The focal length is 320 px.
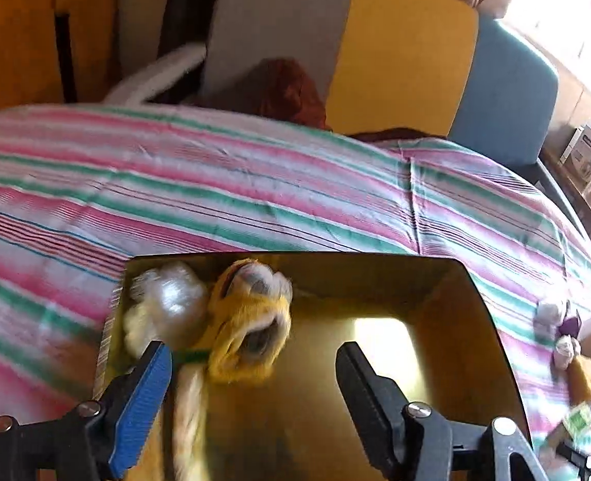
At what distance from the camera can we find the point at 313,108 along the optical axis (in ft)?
2.484

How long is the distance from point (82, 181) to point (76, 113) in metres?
0.206

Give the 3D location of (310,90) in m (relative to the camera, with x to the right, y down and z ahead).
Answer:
(0.049, -0.398, 0.778)

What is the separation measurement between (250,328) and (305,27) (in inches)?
33.87

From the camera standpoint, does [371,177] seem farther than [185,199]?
Yes

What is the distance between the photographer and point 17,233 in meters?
0.232

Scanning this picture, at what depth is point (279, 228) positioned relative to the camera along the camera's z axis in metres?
0.306

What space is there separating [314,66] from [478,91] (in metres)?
0.499

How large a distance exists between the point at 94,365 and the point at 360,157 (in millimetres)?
401

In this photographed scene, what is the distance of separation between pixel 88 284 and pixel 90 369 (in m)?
0.076

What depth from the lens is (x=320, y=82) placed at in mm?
819

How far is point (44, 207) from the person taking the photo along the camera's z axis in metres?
0.262

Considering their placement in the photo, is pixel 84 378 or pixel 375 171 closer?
pixel 84 378

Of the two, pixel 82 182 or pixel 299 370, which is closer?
pixel 299 370

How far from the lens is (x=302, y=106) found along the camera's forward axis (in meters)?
0.738

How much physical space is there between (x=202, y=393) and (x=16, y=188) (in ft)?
1.128

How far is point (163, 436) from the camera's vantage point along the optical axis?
0.452ft

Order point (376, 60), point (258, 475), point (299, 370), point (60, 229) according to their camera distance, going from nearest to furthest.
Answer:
point (258, 475) → point (299, 370) → point (60, 229) → point (376, 60)

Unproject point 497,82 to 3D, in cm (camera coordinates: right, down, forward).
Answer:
(62.9, -48.1, 73.2)

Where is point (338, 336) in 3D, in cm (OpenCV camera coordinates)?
(3.6, 7.6, 24.3)

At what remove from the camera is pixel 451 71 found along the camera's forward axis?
742mm

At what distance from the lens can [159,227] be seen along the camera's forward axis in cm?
27.8

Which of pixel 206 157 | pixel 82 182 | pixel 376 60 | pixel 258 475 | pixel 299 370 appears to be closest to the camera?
pixel 258 475
